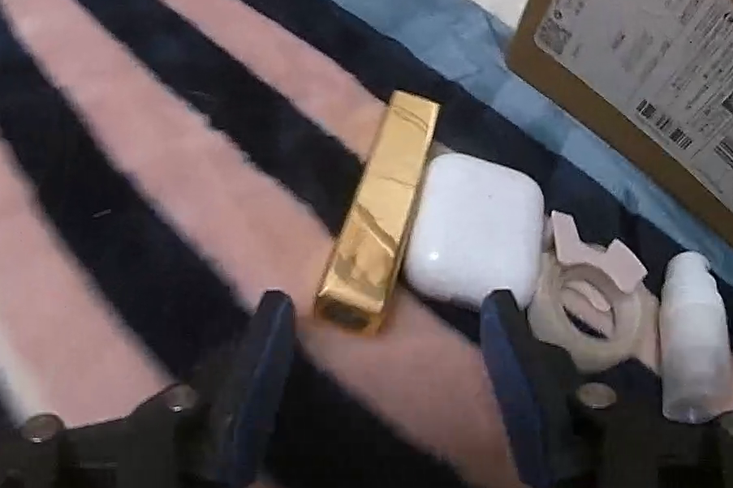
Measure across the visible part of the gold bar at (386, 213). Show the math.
Actual size ≈ 1.9 cm
Opposite edges: (351, 202), (413, 223)
Size in the image = √((413 − 351)² + (223 − 202)²) = 65 px
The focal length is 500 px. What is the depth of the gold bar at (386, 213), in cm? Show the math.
Distance from the camera = focal length × actual size / size in the image = 500 × 1.9 / 65 = 14.6 cm
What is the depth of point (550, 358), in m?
0.086
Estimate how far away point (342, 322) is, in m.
0.131
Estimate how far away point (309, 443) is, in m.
0.111
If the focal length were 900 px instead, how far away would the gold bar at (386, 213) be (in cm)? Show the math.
Distance from the camera = focal length × actual size / size in the image = 900 × 1.9 / 65 = 26.3 cm
